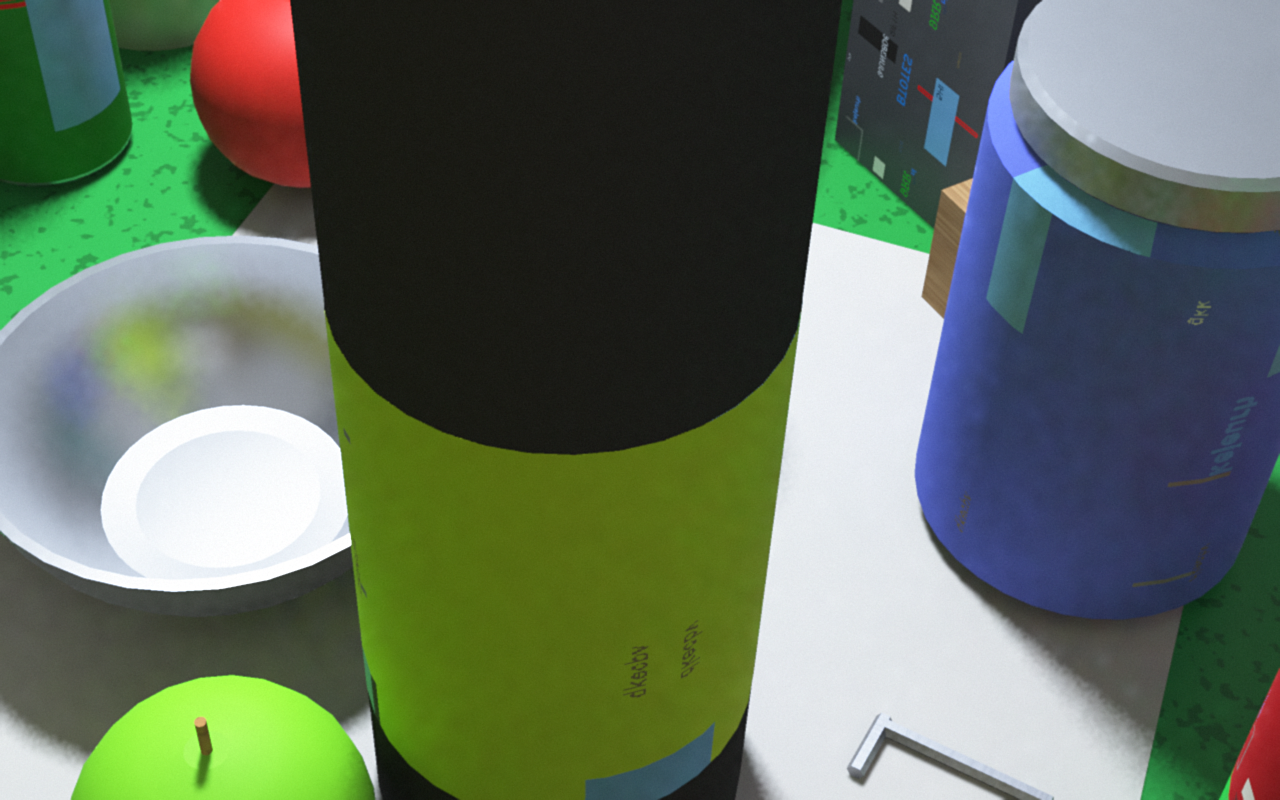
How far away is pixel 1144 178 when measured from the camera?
0.398 metres

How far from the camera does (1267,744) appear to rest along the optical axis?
39.1 centimetres

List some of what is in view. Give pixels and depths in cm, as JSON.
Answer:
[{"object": "bowl", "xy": [177, 429], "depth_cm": 52.8}]

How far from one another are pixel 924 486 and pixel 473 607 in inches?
7.39

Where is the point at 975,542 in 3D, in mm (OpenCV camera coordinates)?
(86, 37, 493)

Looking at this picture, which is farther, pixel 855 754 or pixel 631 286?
pixel 855 754

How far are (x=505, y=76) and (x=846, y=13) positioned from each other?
1.438ft

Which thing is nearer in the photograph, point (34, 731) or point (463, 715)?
point (463, 715)

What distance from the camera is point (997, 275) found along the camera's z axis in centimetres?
44.1

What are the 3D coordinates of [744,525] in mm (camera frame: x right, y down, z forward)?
(20, 24, 363)

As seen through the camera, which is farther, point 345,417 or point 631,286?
point 345,417

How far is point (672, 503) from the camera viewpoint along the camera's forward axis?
1.114 feet

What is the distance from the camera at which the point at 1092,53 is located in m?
0.423

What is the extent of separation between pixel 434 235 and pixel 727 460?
0.076 m

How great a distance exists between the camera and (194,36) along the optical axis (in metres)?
0.656

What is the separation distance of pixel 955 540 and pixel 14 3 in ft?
1.006

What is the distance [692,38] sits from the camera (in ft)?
0.884

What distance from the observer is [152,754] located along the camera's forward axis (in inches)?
15.40
